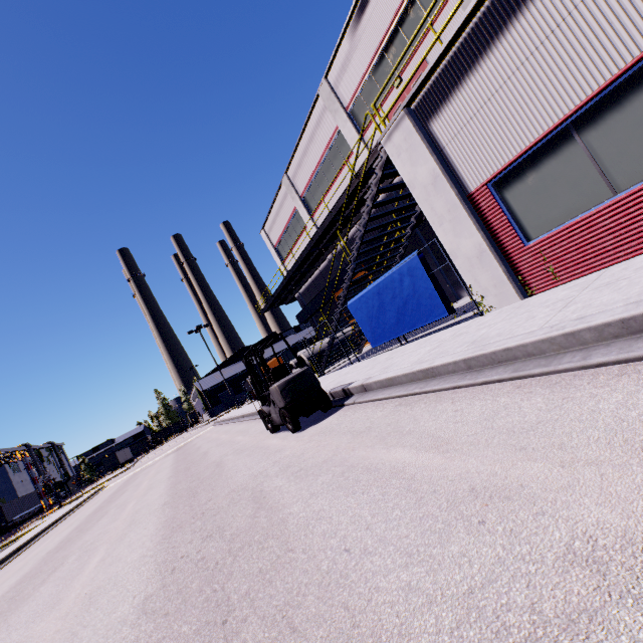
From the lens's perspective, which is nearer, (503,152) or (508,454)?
(508,454)

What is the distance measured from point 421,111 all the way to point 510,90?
1.90 meters

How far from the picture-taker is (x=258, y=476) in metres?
5.37

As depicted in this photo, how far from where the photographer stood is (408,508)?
2352mm

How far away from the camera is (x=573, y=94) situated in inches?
200

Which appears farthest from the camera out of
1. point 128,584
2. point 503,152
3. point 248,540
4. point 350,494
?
point 503,152

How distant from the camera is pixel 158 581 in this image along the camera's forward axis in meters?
3.49

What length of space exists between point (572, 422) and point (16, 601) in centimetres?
958

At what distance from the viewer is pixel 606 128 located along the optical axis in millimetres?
5020

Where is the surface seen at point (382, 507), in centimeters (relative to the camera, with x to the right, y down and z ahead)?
(48, 148, 254)

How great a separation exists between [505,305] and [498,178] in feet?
8.73

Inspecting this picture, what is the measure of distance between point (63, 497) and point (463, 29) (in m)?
89.5

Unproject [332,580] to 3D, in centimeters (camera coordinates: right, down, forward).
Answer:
(7, 166, 206)

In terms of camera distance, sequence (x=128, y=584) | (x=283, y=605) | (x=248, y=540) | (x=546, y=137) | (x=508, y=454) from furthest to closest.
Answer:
(x=546, y=137) → (x=128, y=584) → (x=248, y=540) → (x=508, y=454) → (x=283, y=605)

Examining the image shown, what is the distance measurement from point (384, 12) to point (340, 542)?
66.7ft

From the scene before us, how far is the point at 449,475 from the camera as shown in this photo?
2.47m

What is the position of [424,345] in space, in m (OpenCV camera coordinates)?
(2.43, 0.56, 7.59)

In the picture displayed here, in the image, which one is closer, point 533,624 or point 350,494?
point 533,624

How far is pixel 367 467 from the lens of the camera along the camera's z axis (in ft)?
11.2

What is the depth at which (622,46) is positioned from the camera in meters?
4.49

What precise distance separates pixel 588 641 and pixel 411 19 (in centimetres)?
1961

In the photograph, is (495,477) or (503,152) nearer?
(495,477)

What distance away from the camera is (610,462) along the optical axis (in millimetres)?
1778
